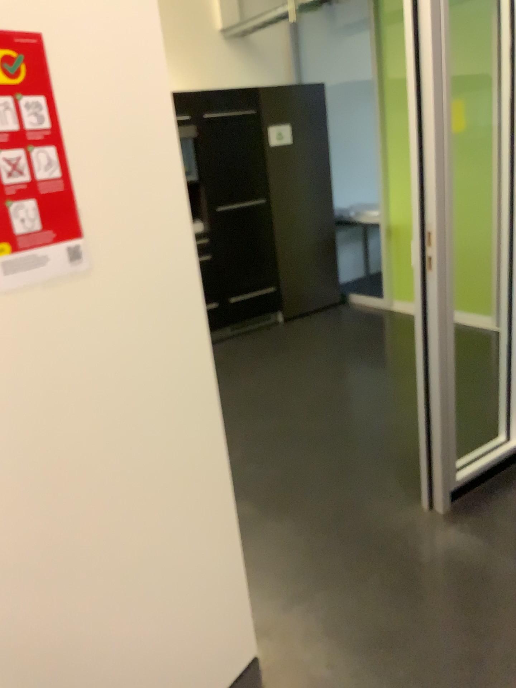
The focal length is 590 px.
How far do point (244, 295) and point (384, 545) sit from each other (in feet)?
9.53

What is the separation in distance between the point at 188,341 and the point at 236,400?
7.35 feet

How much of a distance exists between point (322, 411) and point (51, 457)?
2.33 meters

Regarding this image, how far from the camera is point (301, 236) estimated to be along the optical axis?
4969 millimetres

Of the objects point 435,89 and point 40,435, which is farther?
point 435,89

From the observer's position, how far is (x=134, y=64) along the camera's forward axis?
1168 mm

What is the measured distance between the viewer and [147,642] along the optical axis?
53.5 inches

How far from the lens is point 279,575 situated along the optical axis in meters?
2.05

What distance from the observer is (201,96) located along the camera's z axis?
4.31m

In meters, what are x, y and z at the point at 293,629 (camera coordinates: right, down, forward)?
(0.11, 0.90, 1.81)

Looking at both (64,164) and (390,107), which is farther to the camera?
(390,107)

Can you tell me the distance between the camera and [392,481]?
99.3 inches

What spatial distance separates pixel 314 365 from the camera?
401cm

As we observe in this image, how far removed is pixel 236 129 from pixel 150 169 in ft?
11.3

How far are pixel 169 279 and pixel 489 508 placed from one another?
166cm

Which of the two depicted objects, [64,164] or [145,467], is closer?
[64,164]

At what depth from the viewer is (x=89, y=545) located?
119 centimetres

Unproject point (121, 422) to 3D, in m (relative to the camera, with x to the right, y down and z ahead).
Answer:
(-0.29, 0.18, 1.24)

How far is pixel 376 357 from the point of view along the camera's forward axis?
4012 millimetres

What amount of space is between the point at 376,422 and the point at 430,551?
1056 mm

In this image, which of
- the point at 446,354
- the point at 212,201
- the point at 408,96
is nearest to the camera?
the point at 446,354

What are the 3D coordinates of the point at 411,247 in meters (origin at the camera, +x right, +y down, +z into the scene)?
(1.07, -0.62, 4.05)

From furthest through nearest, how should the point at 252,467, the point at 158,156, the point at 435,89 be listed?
the point at 252,467 → the point at 435,89 → the point at 158,156
